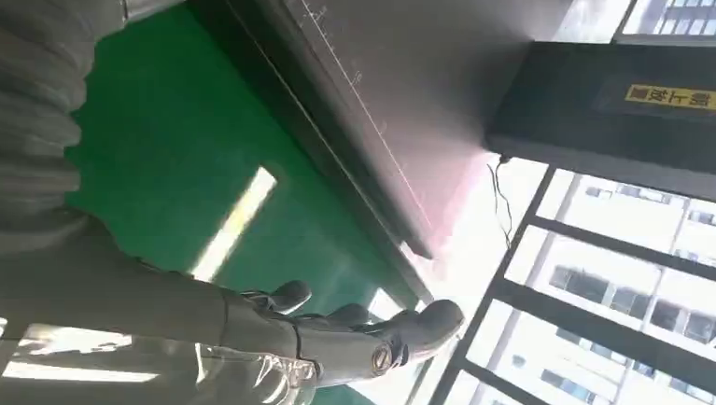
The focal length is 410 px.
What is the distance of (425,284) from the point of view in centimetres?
53.9

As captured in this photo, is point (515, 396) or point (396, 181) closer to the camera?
point (396, 181)

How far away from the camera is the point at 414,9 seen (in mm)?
306

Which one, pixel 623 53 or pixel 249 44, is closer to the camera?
pixel 249 44

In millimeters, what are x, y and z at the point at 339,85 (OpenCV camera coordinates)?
(-13, -79, 273)

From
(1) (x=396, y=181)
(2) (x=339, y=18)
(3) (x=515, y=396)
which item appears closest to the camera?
(2) (x=339, y=18)

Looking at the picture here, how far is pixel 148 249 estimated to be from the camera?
0.30 metres

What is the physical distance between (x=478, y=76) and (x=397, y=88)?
136 millimetres

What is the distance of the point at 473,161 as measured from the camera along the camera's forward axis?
464 millimetres

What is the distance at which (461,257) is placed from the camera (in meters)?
0.61

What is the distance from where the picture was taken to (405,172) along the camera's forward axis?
36.0cm

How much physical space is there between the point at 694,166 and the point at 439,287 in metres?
0.33

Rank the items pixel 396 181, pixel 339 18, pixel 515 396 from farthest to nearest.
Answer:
pixel 515 396
pixel 396 181
pixel 339 18

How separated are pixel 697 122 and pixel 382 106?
0.961 ft

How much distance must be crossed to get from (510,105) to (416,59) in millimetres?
187

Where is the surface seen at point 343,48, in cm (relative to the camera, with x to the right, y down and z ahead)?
(-0.9, -10.1, 26.5)

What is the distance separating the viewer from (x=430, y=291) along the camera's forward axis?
0.56m

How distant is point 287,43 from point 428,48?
0.452ft

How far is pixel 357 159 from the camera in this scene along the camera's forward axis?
1.061 feet

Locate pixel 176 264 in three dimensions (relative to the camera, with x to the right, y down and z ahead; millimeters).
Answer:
(-147, 51, 326)

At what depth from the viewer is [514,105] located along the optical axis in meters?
0.46

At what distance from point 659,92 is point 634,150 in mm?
71

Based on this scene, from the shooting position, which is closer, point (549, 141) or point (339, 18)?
point (339, 18)
